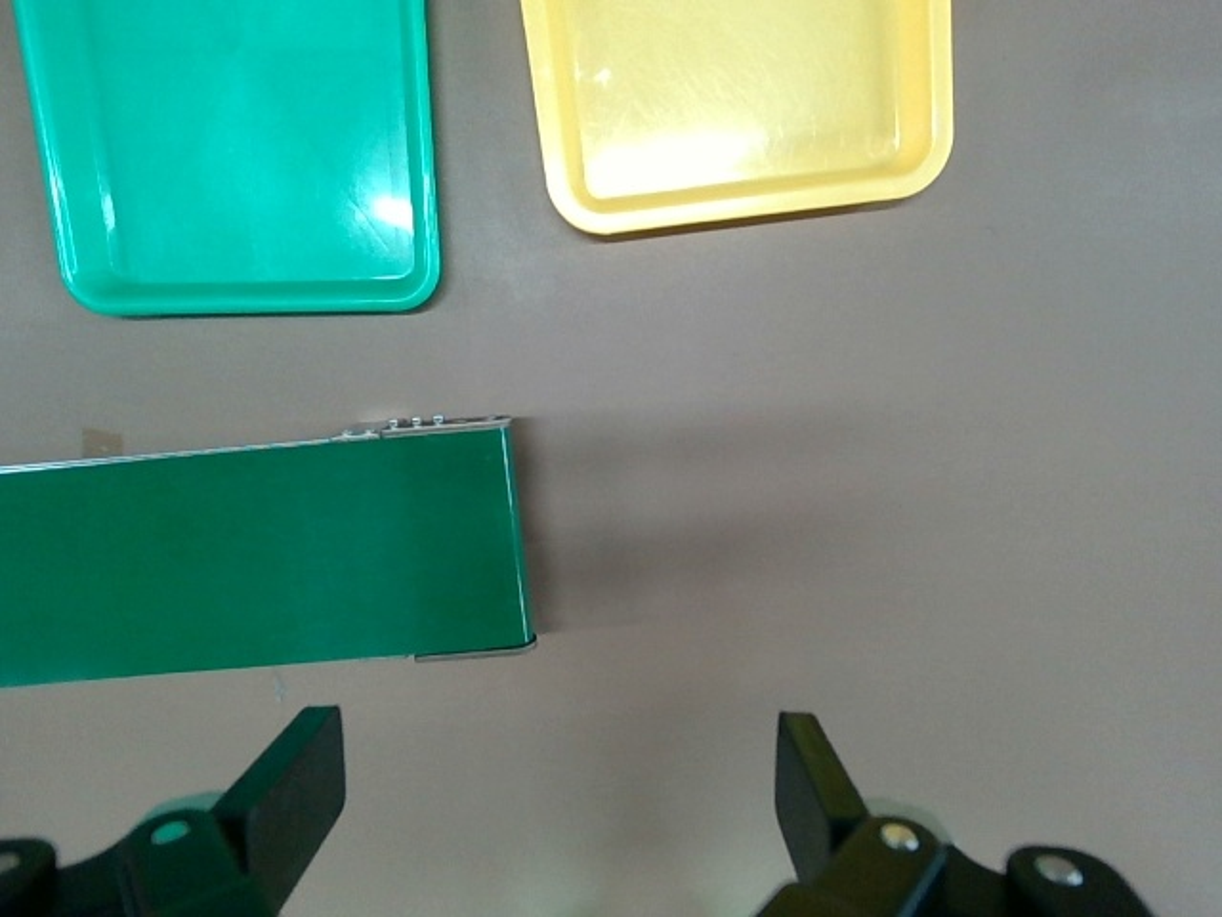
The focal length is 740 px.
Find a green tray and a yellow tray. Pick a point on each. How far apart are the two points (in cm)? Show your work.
Green tray: pixel (231, 155), depth: about 49.7 cm
Yellow tray: pixel (745, 98), depth: about 49.1 cm
Gap in the image plane: about 34.9 cm
Depth gap = 49.7 - 49.1 = 0.6 cm
Straight-line distance = sqrt(gap in the image plane^2 + depth gap^2) = sqrt(34.9^2 + 0.6^2) = 34.9 cm
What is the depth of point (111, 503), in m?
0.47
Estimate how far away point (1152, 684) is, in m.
0.58
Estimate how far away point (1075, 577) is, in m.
0.56
